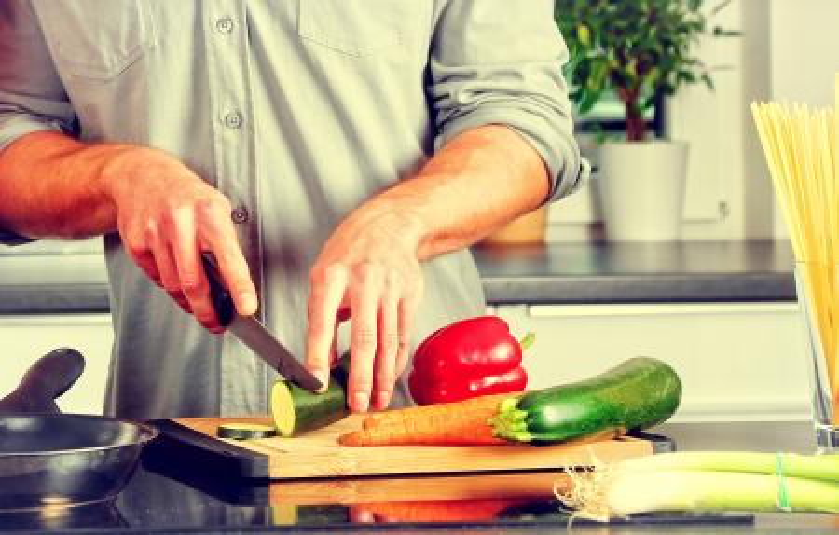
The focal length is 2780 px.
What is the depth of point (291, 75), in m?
2.854
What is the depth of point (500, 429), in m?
2.373
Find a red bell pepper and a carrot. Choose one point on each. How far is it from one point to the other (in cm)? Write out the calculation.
Red bell pepper: pixel (468, 362), depth ≈ 260.6 cm
Carrot: pixel (431, 424), depth ≈ 240.6 cm
Difference across the image ≈ 5.9 cm
Depth difference = 260.6 − 240.6 = 20.0 cm
Distance = √(difference across the image² + depth difference²) = √(5.9² + 20.0²) = 20.9 cm
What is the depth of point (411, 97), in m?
2.896
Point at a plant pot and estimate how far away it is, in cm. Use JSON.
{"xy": [642, 191], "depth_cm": 435.8}
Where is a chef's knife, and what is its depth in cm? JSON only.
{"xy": [254, 332], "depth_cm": 244.1}
